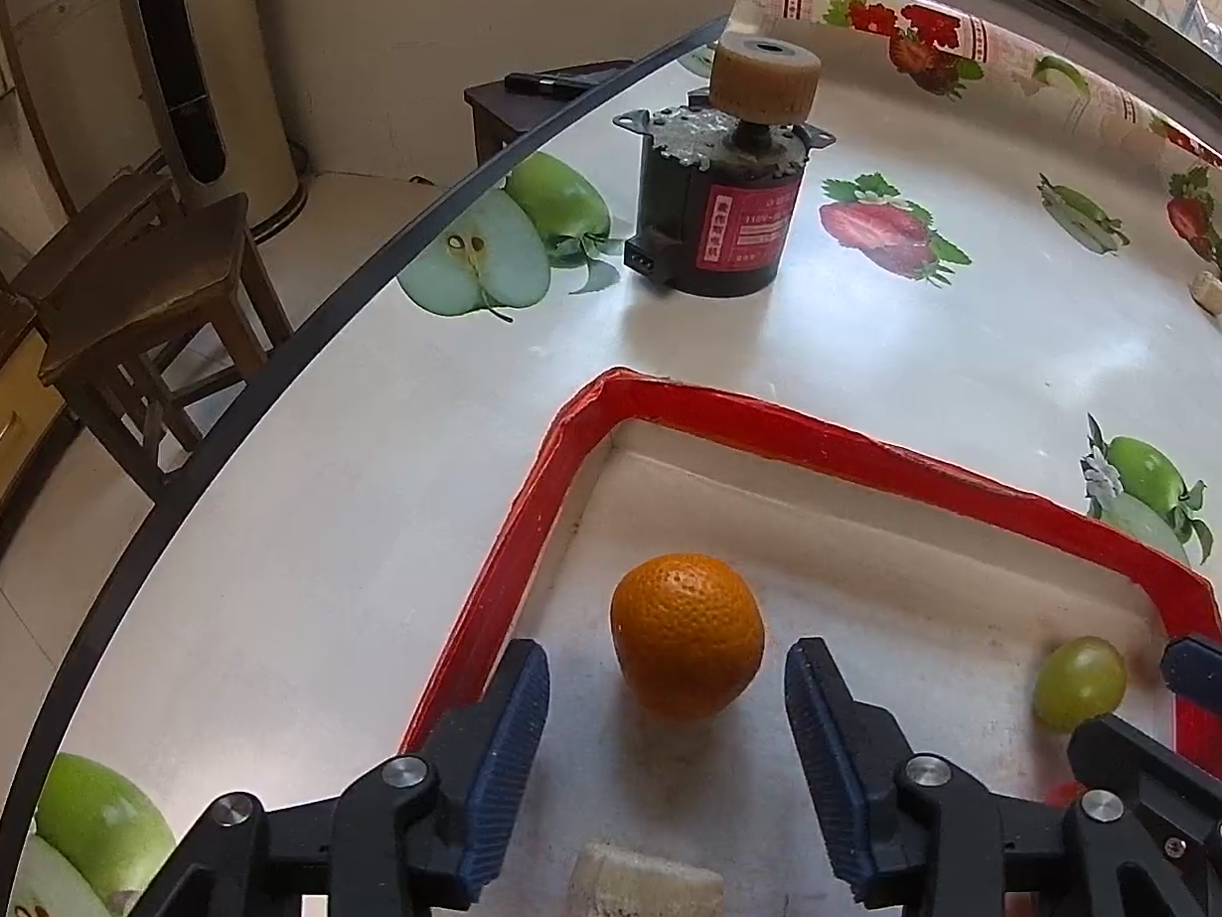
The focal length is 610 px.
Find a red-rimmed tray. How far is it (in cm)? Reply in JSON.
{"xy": [855, 451], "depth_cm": 14.8}
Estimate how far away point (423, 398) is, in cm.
16.7
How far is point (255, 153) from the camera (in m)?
1.205
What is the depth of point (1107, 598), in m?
0.155
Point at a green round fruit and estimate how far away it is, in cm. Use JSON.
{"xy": [1081, 685], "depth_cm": 12.6}
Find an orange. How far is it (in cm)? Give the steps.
Pixel: (687, 635)
Endpoints: (617, 655), (761, 616)
Apparent span = √((761 − 617)² + (655 − 616)²) = 149 px
True span ≈ 2.9 cm
Distance = focal length × true span / apparent span = 610 × 2.9 / 149 = 11.9 cm
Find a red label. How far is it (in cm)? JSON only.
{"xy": [726, 213], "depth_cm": 18.4}
